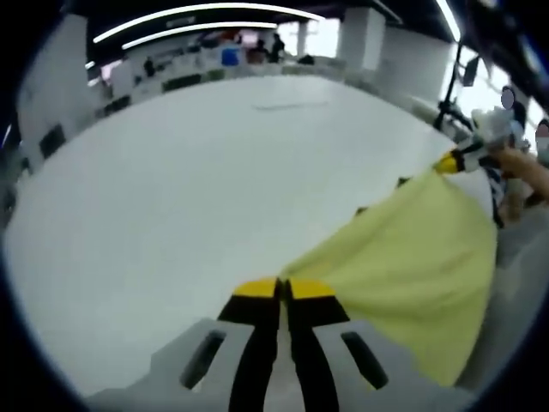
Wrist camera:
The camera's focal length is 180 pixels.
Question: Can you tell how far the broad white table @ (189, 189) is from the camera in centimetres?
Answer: 20.0

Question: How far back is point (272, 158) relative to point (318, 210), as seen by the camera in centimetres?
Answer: 6.3

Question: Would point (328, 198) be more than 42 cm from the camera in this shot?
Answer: No

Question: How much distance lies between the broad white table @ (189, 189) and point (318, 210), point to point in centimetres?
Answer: 15.2

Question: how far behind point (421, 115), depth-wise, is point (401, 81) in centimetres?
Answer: 128.6

